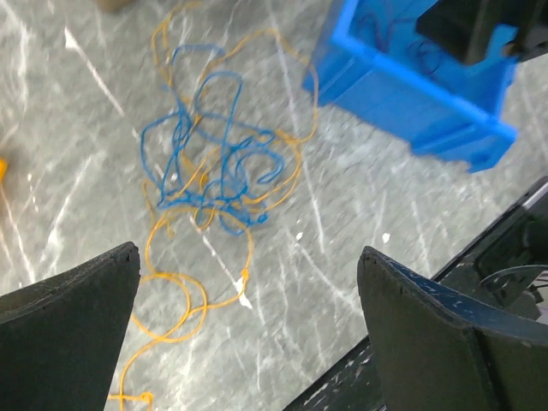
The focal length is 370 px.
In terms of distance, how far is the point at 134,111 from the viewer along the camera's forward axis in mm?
359

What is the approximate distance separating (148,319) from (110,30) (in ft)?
0.937

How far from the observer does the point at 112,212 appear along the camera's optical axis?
1.124 ft

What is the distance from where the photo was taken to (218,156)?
38.0cm

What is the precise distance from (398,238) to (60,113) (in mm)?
378

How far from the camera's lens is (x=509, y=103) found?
1.677ft

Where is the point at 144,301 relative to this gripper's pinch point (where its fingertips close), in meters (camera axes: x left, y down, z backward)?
(0.111, 0.072, -0.193)

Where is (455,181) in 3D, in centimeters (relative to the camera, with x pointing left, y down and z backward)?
(-22.8, -3.1, -46.8)

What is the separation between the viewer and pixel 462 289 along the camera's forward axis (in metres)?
0.450

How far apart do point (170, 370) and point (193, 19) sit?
1.167 feet

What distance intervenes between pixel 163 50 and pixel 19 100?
0.142m

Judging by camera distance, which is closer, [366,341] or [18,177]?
[18,177]

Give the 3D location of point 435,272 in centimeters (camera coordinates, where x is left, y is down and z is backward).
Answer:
(-19.2, 8.0, -44.4)

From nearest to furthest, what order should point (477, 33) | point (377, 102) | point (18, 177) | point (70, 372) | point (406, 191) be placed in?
point (70, 372) < point (477, 33) < point (18, 177) < point (377, 102) < point (406, 191)

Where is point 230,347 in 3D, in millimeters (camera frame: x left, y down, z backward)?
(43, 139, -361)

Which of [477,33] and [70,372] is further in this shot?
[477,33]

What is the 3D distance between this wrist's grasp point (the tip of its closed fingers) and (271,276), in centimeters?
23.9

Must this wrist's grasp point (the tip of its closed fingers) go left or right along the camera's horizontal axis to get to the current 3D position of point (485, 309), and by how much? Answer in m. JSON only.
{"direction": "right", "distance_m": 0.059}

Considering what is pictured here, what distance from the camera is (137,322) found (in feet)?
1.110

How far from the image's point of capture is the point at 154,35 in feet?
1.228

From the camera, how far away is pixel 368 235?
421 mm

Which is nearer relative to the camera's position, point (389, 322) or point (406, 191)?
point (389, 322)

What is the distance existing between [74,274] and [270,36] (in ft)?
1.236

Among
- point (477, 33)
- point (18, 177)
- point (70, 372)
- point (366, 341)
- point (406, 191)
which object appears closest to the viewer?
point (70, 372)

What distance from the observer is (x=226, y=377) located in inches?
14.05

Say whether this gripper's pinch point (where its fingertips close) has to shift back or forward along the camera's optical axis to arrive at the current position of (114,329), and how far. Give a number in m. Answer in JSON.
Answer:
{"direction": "back", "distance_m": 0.029}

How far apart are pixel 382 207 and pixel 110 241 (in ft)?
0.966
